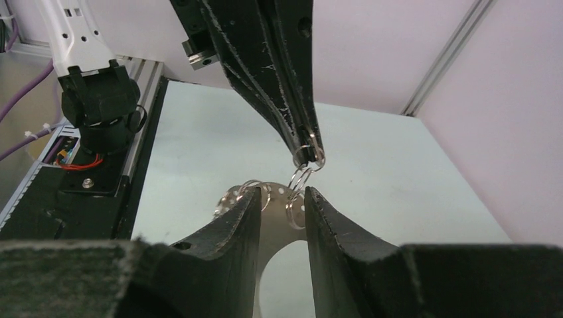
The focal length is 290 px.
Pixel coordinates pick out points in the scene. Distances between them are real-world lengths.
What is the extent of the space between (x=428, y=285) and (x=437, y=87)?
909 mm

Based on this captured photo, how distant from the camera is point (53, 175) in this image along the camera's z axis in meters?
0.41

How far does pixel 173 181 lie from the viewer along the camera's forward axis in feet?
1.52

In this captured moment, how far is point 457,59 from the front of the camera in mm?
748

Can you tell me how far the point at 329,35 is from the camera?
0.70m

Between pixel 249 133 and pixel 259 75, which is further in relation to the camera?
pixel 249 133

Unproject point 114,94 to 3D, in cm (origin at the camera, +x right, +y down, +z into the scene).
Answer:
(-22.8, -8.9, 38.1)

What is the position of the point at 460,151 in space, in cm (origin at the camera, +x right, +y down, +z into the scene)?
(44.6, -2.2, 71.6)

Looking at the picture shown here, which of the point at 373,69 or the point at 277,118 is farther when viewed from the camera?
the point at 373,69

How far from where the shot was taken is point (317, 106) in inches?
29.23

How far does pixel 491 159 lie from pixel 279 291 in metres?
0.57

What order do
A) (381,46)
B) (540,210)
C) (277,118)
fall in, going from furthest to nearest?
(381,46) → (540,210) → (277,118)

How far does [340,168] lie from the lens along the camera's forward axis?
1.943 feet

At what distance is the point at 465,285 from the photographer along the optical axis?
0.104ft

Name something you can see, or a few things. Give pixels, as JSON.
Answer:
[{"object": "split ring", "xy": [309, 157]}]

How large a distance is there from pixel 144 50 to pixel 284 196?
67.3 centimetres

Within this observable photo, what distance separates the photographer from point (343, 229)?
0.290 ft

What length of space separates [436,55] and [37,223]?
920mm
